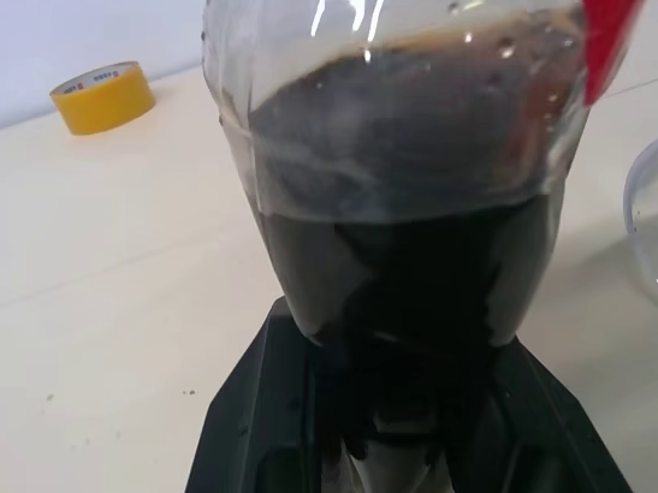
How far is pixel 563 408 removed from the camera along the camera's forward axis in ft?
0.21

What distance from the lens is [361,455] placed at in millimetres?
74

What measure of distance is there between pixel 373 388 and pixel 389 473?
0.062ft

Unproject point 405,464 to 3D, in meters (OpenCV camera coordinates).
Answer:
(0.012, 0.035, 0.075)

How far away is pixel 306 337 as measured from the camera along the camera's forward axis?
0.07m

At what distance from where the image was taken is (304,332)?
70mm

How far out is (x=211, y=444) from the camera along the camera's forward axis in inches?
2.43

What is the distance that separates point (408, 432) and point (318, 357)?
0.71 inches

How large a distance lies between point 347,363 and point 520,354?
0.090 ft

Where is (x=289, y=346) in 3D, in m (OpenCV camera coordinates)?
(-0.006, 0.015, 0.072)

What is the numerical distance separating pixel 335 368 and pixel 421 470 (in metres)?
0.03

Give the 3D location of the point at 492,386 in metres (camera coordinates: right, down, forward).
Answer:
(0.023, 0.020, 0.067)

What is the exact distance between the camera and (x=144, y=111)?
0.51 metres

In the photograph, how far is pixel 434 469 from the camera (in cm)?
7.8

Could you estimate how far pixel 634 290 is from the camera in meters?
0.17

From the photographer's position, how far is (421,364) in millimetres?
65
